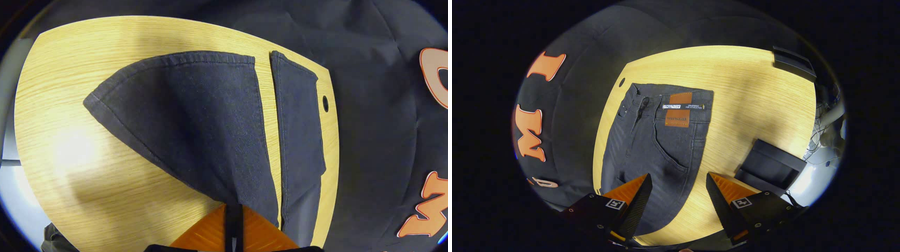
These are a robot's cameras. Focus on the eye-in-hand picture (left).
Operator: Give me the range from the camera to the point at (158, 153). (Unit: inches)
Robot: Roughly 5.6 inches from the viewpoint.
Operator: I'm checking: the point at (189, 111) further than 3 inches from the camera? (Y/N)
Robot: Y
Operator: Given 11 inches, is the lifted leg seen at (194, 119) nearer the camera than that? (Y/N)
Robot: Y
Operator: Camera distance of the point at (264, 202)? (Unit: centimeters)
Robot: Roughly 22.1 centimeters from the viewpoint.
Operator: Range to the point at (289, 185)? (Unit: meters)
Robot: The point at (289, 185) sits about 0.280 meters away.
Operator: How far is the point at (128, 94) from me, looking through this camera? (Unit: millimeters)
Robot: That's 128 millimeters.
